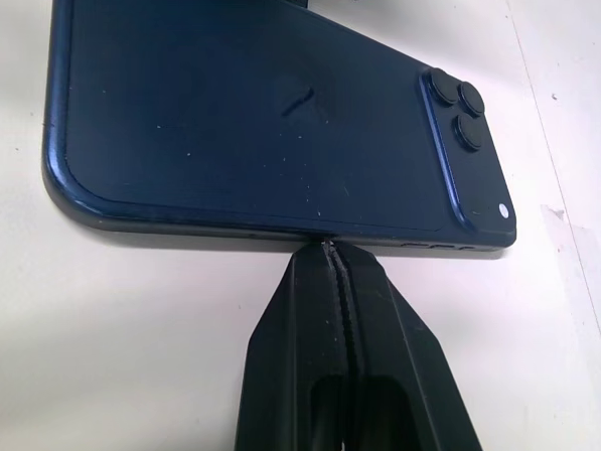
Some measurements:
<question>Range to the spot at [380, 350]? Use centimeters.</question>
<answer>6.0 cm</answer>
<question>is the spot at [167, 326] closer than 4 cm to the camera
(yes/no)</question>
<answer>no</answer>
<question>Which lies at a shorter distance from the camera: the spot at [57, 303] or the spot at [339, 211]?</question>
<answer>the spot at [57, 303]</answer>
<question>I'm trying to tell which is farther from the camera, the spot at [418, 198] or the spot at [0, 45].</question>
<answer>the spot at [418, 198]</answer>
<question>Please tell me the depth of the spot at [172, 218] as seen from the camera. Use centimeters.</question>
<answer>7.7 cm</answer>
